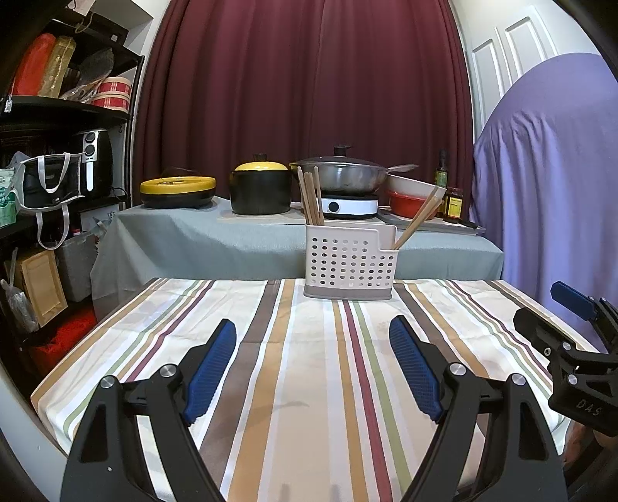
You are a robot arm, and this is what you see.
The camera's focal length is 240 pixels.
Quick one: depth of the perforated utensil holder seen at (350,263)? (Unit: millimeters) 451 millimeters
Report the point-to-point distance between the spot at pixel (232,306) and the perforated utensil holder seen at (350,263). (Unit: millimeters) 240 millimeters
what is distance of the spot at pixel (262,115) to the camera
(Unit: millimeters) 963 millimeters
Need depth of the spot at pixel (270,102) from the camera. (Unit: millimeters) 939 millimeters
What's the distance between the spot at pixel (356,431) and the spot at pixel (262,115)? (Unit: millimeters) 1195 millimeters
